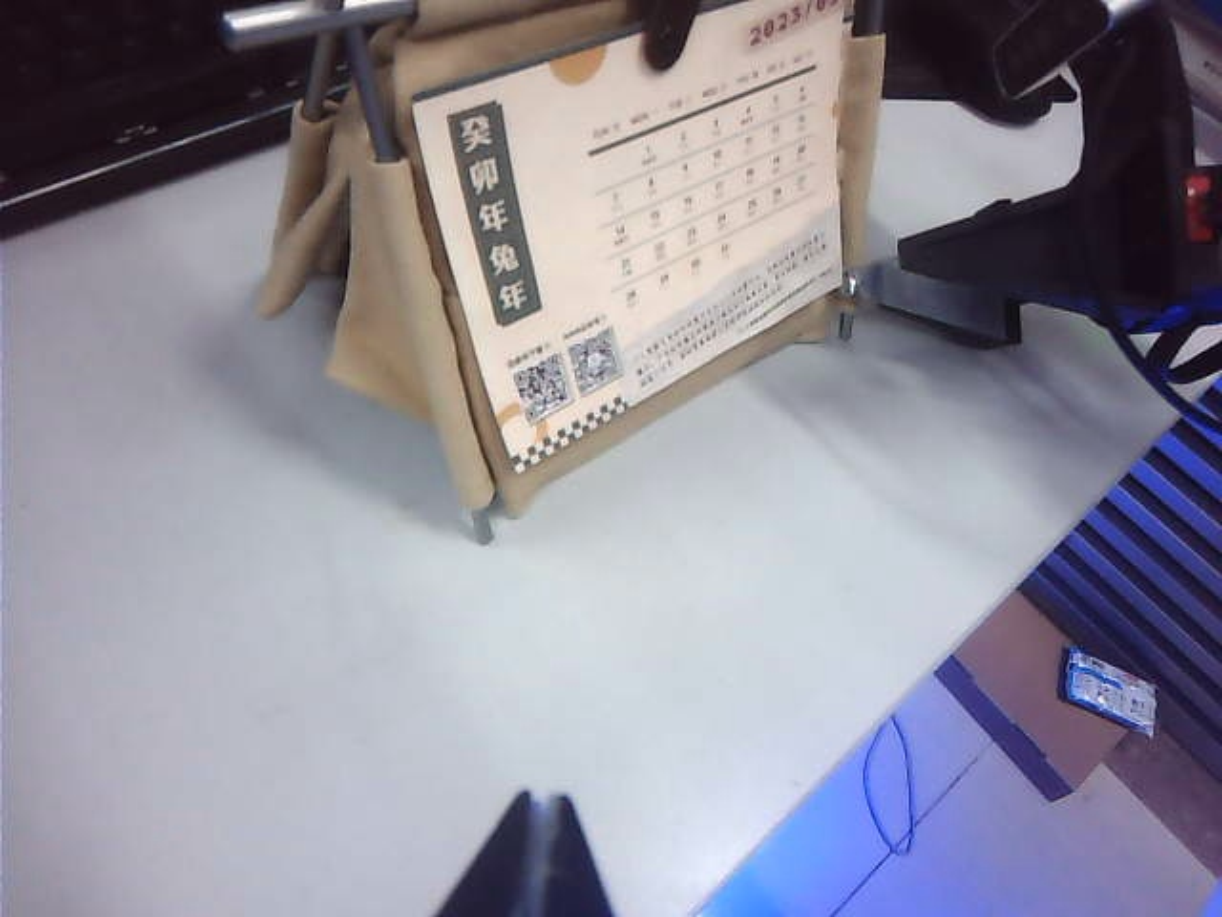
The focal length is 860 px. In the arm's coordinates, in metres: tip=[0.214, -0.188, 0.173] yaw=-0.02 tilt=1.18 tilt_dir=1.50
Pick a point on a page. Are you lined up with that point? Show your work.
Page: pixel (650, 230)
Where the gripper would land if it went straight down: below the image
Error right in the image ≈ 0.023 m
Error up in the image ≈ 0.199 m
Image right, in the arm's axes = (cos(yaw), sin(yaw)) = (cos(-0.02), sin(-0.02)) = (1.000, -0.020)
Image up, in the arm's axes = (-sin(yaw), cos(yaw)) = (0.020, 1.000)
Move = error right × image right + error up × image up = 0.023 × (1.000, -0.020) + 0.199 × (0.020, 1.000) = (0.027, 0.199) m
New position = tip + move = (0.214, -0.188) + (0.027, 0.199) = (0.241, 0.011) m
Length of the move = √(0.027² + 0.199²) = 0.201 m
Lined up (within 0.02 m)? 0.201 ≥ 0.02, so no
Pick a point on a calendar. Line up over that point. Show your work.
Calendar: pixel (384, 325)
Where the gripper would land if it went straight down: below the image
Error right in the image ≈ -0.052 m
Error up in the image ≈ 0.155 m
Image right, in the arm's axes = (cos(yaw), sin(yaw)) = (cos(-0.02), sin(-0.02)) = (1.000, -0.020)
Image up, in the arm's axes = (-sin(yaw), cos(yaw)) = (0.020, 1.000)
Move = error right × image right + error up × image up = -0.052 × (1.000, -0.020) + 0.155 × (0.020, 1.000) = (-0.049, 0.156) m
New position = tip + move = (0.214, -0.188) + (-0.049, 0.156) = (0.165, -0.032) m
Length of the move = √((-0.049)² + 0.156²) = 0.164 m
Lined up before moving (within 0.02 m)? 0.164 ≥ 0.02, so no
